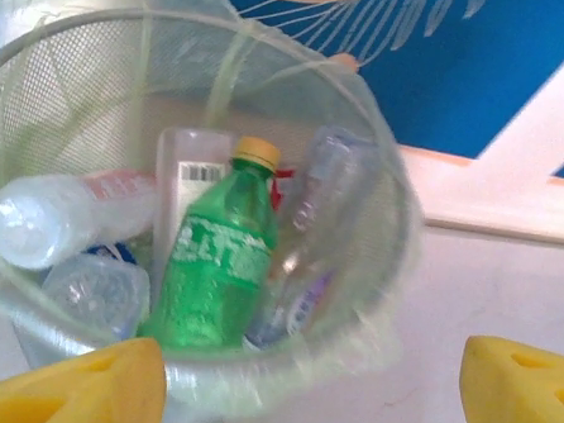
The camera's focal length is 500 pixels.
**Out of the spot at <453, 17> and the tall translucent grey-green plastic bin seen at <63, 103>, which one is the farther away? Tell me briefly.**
The more distant is the spot at <453, 17>.

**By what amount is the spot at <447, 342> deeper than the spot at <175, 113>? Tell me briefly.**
18.8 cm.

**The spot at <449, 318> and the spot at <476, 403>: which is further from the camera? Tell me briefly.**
The farther one is the spot at <449, 318>.

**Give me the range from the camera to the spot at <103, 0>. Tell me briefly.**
About 32.9 cm from the camera.

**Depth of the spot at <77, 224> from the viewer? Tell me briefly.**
I'd estimate 31.0 cm.

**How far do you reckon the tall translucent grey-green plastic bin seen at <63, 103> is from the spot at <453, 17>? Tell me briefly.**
Looks like 34.6 cm.

